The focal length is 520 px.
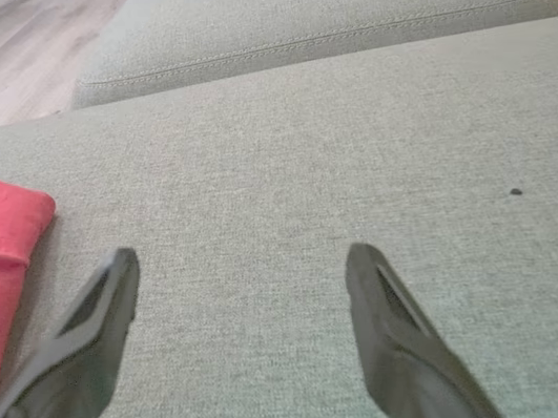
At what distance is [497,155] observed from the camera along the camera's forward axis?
0.232 metres

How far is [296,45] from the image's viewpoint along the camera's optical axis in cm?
53.6

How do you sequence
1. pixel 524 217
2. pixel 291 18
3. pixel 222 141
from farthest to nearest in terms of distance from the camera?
pixel 291 18 → pixel 222 141 → pixel 524 217

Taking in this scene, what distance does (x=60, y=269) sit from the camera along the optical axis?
217 mm

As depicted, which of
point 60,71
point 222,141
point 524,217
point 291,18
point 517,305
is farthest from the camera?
point 60,71

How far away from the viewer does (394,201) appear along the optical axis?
0.712 ft

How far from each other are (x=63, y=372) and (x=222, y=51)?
507 mm

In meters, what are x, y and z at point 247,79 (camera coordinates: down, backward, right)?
(-0.095, -0.381, -0.024)

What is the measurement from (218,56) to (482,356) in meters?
0.455

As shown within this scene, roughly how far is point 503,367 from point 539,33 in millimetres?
271

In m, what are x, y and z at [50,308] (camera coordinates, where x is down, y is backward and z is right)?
(0.040, -0.198, -0.091)

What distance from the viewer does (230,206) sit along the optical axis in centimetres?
23.2

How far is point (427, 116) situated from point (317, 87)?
0.275ft

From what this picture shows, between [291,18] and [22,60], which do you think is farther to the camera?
[22,60]

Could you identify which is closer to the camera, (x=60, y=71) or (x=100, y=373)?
(x=100, y=373)

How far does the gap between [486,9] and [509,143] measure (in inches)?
13.38

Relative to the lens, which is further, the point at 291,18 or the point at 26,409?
the point at 291,18

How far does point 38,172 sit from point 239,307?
0.590 ft

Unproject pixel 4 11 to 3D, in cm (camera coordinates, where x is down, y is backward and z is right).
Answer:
(-109.6, -275.3, -151.3)

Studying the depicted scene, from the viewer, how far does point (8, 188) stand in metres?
0.236

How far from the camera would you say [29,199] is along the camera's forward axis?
232 mm

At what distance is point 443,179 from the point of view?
22.4cm

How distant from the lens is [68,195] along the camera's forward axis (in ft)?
0.866
